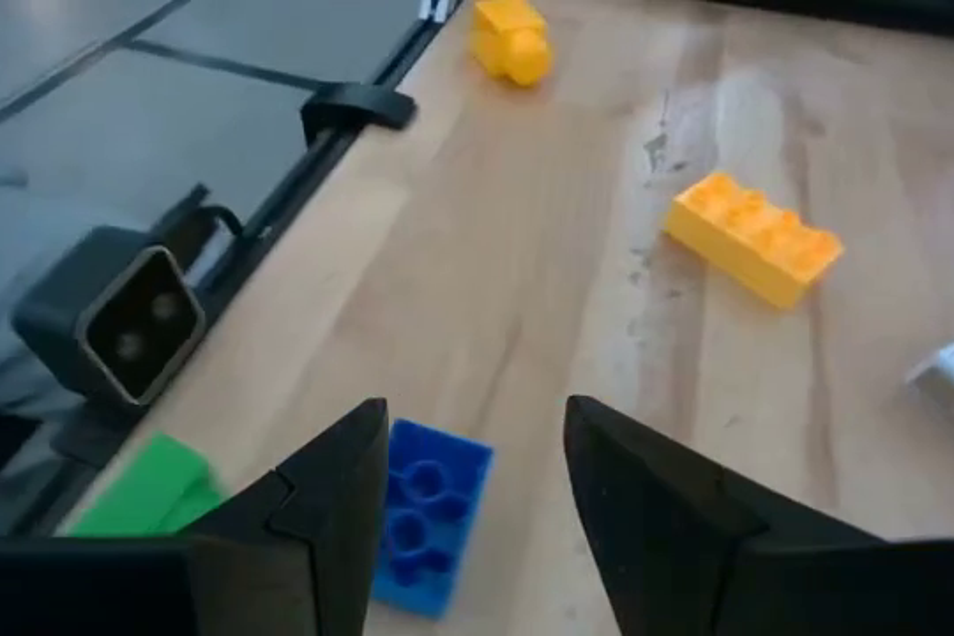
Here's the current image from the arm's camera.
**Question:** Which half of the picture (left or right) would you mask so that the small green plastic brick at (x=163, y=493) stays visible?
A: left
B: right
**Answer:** B

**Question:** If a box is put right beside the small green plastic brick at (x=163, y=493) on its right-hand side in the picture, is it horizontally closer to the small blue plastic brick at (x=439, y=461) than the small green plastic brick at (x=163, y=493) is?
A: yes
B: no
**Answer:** A

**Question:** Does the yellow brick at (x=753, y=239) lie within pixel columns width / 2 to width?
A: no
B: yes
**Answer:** B

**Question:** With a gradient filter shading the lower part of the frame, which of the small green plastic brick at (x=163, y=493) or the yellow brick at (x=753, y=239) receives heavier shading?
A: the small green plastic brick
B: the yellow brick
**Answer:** A

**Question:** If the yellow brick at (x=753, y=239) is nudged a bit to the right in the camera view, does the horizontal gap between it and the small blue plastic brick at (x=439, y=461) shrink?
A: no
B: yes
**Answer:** A

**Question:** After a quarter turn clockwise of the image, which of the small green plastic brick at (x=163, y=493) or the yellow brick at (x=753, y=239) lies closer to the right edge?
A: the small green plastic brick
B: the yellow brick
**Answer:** B

